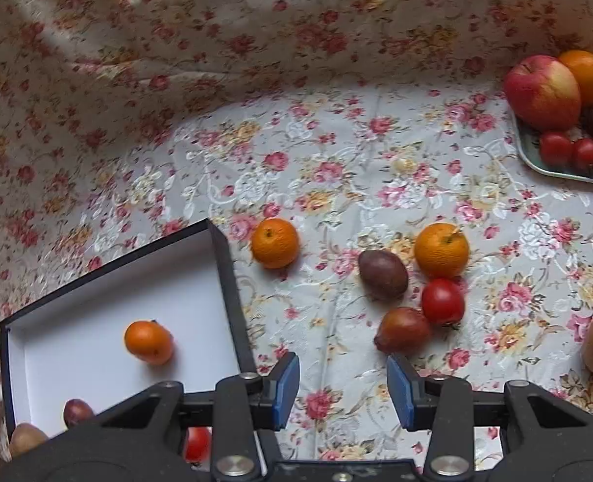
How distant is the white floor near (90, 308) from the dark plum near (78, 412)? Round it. approx 11 centimeters
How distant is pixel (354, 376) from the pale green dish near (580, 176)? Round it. approx 28 centimeters
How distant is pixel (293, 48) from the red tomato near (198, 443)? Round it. approx 39 centimeters
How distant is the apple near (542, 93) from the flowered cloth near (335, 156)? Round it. approx 20 centimeters
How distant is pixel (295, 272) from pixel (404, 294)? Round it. approx 9 centimeters
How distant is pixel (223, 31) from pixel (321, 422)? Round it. approx 40 centimeters
